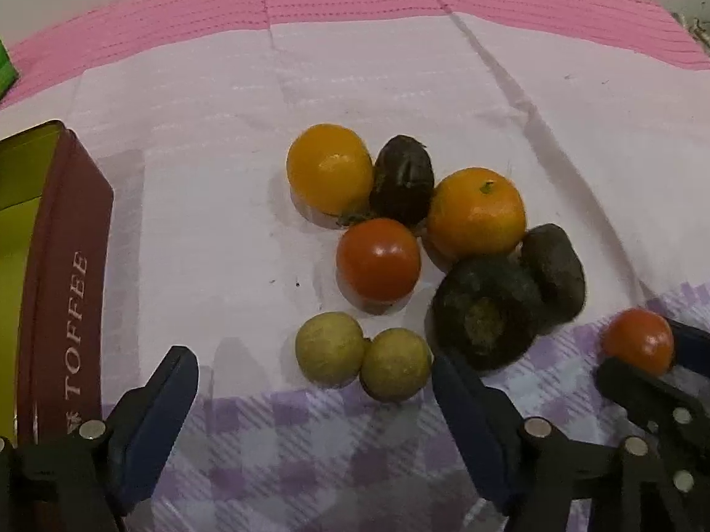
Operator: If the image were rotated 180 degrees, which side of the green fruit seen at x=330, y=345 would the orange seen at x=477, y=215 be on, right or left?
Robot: left
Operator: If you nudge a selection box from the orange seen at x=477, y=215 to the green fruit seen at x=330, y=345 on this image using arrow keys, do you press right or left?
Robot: left
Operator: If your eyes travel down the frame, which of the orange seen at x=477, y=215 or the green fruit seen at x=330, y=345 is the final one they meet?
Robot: the green fruit
